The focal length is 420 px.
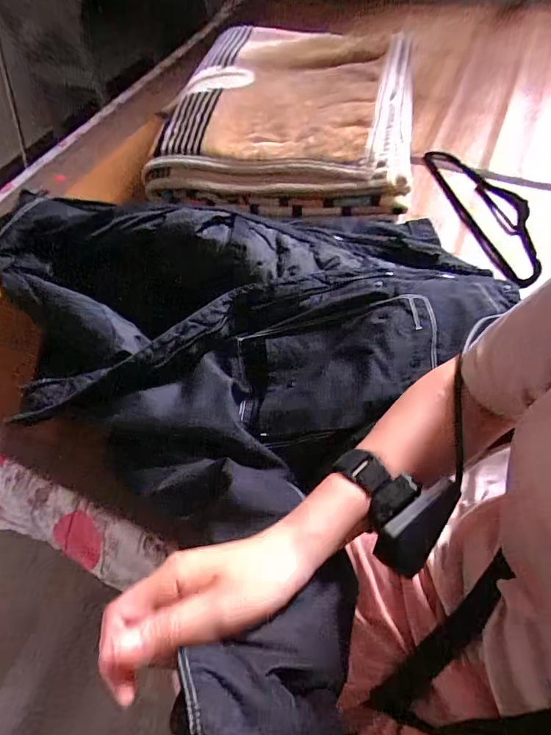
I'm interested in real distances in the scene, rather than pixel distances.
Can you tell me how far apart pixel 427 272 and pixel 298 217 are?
0.281m

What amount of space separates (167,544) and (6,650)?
28.28 inches

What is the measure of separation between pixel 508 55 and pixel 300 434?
112.6 centimetres

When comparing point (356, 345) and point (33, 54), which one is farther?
point (33, 54)

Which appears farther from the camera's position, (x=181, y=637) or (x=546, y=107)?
(x=546, y=107)

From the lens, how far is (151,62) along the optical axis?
1476mm

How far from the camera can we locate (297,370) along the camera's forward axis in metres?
0.571

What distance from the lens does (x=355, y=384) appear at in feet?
1.739

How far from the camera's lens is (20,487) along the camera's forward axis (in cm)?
58.2

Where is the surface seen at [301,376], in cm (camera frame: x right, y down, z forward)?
(3.5, 1.2, 56.4)

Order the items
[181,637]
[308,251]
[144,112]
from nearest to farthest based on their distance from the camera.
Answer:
1. [181,637]
2. [308,251]
3. [144,112]

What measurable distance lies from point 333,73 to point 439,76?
0.342 m

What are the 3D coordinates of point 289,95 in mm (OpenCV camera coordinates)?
(29, -558, 873)

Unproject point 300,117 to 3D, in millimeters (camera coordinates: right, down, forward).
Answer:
(50, -493, 839)

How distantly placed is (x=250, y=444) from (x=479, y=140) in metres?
0.915

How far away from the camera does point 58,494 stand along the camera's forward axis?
0.558m

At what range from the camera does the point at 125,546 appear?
52.9 cm

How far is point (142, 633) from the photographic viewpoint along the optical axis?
218mm

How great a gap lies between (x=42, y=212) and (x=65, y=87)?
4.432 feet

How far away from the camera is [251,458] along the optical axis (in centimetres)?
49.7

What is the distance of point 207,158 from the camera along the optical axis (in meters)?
0.799

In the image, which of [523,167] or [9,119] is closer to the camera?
[523,167]

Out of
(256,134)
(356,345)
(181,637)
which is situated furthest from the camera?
(256,134)
